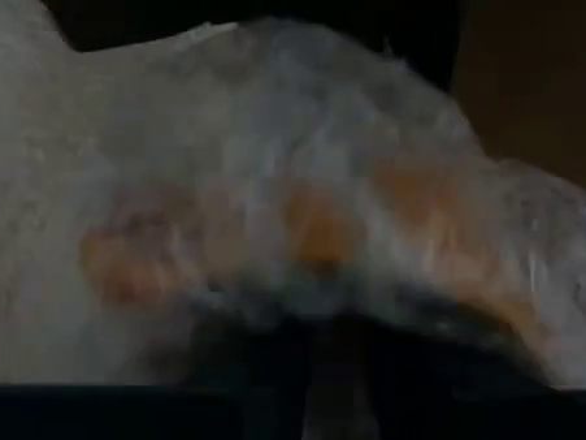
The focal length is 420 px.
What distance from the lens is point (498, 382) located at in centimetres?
5.8

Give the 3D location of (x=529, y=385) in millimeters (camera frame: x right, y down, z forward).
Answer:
(33, 23, 57)

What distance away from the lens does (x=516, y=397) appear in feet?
0.141

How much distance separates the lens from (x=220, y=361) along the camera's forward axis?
2.50 inches

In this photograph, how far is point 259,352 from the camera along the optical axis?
0.066 m

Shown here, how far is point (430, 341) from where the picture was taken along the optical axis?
0.071 meters

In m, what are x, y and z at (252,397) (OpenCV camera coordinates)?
(-0.003, 0.015, 0.035)

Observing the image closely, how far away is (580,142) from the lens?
16.1 cm

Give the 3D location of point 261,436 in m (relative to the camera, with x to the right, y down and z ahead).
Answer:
(-0.003, 0.019, 0.036)

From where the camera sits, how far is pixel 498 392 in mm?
54

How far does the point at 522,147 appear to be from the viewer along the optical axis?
174 mm

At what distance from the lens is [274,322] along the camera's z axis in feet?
0.254
